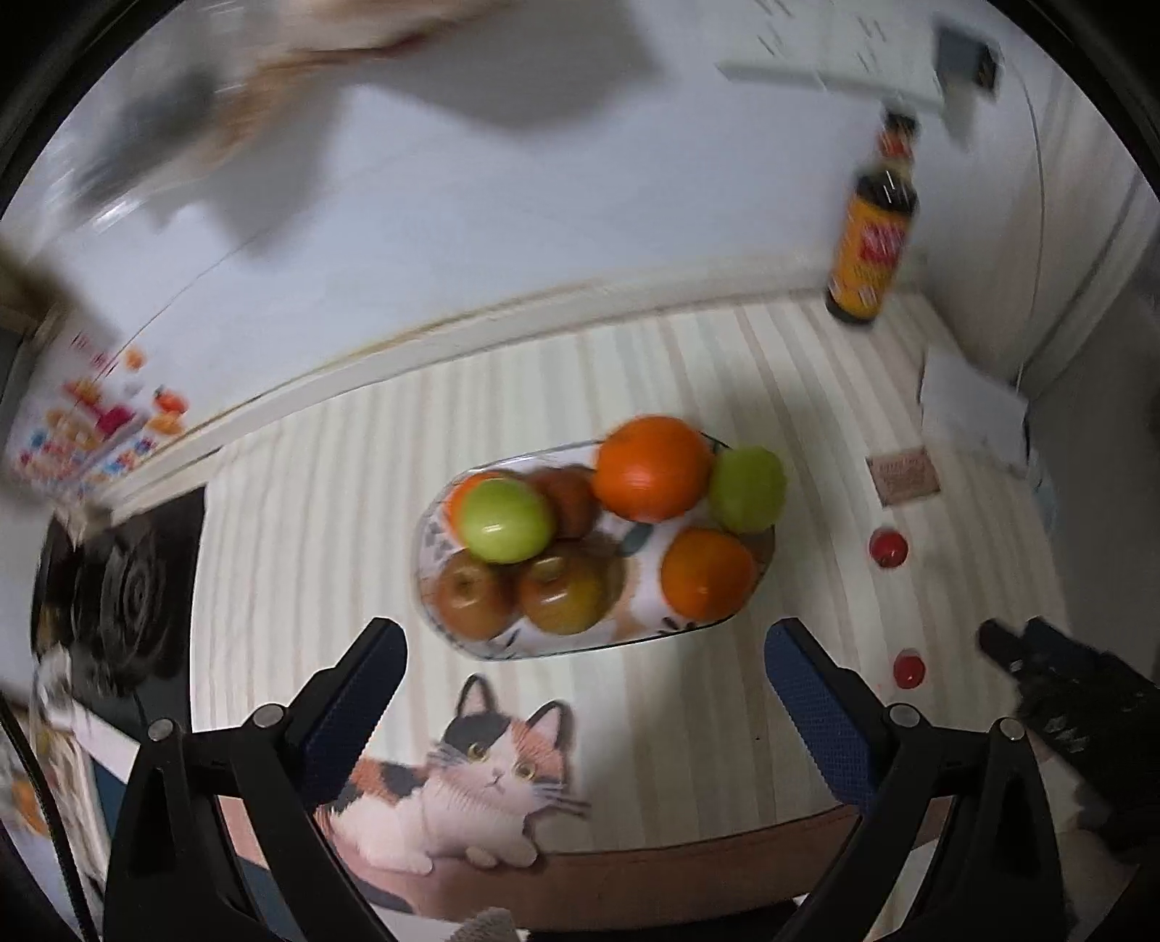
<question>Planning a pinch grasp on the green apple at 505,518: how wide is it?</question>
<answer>My estimate is 6.0 cm.</answer>
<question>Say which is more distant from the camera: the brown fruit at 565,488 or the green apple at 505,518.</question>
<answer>The more distant is the brown fruit.</answer>
